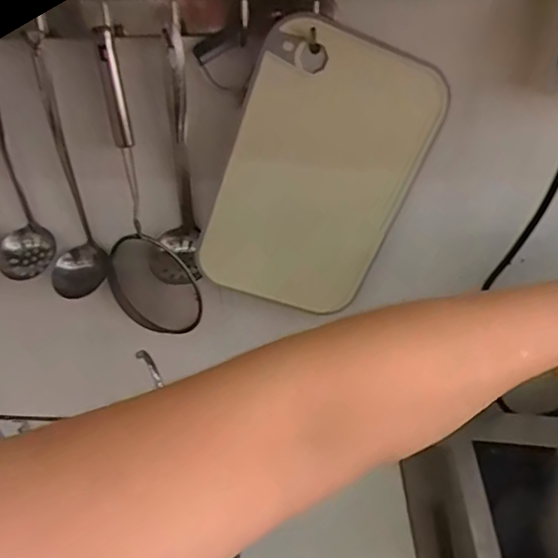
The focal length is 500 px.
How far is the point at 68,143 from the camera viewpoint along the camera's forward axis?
551mm

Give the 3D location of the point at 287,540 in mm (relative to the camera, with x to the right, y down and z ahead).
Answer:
(10, 297, 566)

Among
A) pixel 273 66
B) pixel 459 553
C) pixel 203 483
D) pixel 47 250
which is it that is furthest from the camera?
pixel 47 250

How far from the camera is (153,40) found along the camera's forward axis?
53.2 centimetres

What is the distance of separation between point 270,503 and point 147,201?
0.455 m

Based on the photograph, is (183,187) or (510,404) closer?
(183,187)

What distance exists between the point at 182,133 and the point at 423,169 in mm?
262

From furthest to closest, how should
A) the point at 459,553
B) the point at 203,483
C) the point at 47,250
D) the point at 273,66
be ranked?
the point at 47,250, the point at 459,553, the point at 273,66, the point at 203,483

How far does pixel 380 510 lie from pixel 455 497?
0.287 feet

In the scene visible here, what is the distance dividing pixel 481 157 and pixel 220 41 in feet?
0.964

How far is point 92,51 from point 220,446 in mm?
436

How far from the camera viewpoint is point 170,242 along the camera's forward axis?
586mm

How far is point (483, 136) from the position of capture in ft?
1.693

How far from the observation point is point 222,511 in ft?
0.575

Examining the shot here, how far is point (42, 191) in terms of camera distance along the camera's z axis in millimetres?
607

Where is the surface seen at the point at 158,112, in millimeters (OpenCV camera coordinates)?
(-131, -181, 541)

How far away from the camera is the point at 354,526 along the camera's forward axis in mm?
578

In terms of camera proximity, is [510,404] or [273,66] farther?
[510,404]

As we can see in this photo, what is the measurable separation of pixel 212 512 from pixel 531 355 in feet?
0.604

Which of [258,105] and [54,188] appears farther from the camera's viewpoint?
[54,188]

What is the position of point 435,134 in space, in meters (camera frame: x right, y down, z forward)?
(0.163, -0.149, 0.515)

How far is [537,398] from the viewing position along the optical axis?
64.5 centimetres

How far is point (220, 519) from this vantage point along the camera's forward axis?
174mm
